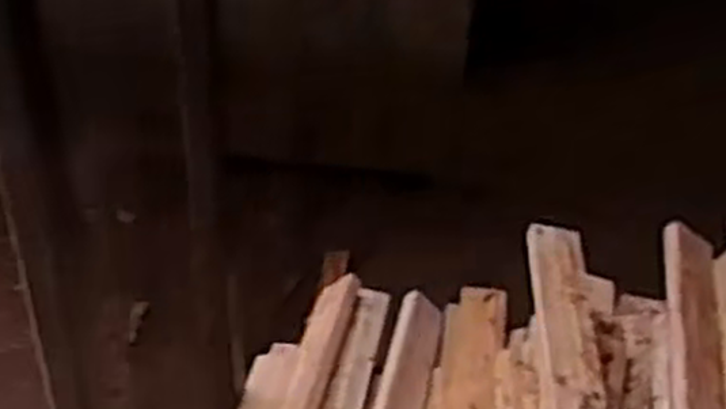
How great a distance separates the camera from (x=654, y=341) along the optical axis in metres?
1.191

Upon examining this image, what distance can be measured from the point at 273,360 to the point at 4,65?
762 millimetres

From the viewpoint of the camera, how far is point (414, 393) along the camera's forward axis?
1273 millimetres

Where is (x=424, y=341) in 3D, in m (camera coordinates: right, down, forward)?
(0.074, 0.169, 1.331)

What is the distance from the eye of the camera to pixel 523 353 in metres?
1.183

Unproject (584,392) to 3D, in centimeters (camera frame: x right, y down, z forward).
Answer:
(21.5, 18.3, 106.1)

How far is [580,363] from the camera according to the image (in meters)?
1.093

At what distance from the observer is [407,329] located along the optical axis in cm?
134.8

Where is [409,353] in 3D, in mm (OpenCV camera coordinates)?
(56, 183, 1320)

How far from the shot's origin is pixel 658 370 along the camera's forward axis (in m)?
1.137

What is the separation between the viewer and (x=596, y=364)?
1.095 m

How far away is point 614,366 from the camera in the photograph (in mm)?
1145

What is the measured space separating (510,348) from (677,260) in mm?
205

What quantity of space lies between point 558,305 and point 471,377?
0.403 ft

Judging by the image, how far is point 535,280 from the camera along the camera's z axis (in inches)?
46.70
